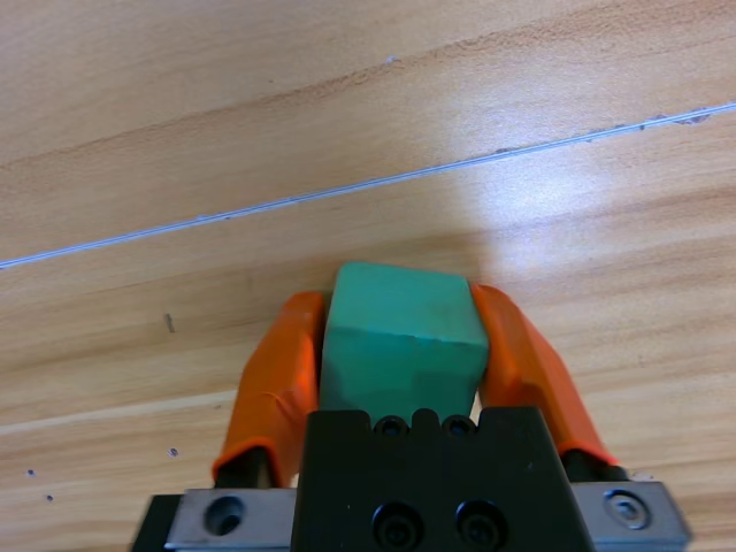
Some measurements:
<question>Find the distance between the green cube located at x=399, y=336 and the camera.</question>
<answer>About 4.3 in.</answer>
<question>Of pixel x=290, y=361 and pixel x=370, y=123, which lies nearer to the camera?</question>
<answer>Pixel x=290, y=361.</answer>
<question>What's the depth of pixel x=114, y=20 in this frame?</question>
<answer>About 4.6 in.</answer>
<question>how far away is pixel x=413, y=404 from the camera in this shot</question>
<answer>About 4.6 in.</answer>
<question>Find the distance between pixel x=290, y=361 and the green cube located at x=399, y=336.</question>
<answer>About 1.0 in.</answer>
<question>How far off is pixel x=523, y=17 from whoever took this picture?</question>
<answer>About 4.4 in.</answer>
